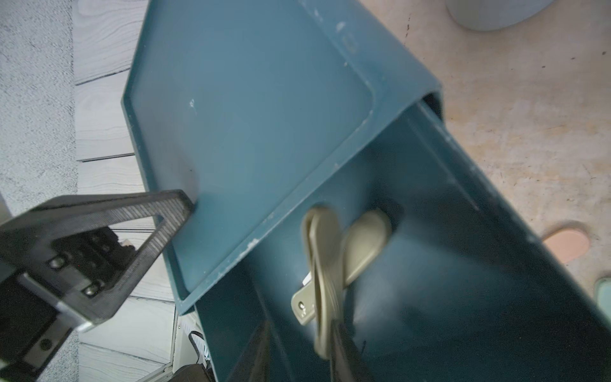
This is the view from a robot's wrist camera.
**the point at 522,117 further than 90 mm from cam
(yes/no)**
Yes.

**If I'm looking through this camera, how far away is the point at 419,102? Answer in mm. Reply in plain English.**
The camera is 65 mm from the point at 419,102.

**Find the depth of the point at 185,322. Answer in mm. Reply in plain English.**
Its depth is about 588 mm.

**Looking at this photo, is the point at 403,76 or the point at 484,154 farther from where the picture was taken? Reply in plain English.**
It's the point at 484,154.

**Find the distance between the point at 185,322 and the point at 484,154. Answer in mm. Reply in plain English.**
They're about 720 mm apart.

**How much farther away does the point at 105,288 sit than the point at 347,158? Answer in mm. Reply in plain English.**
46 mm more distance.

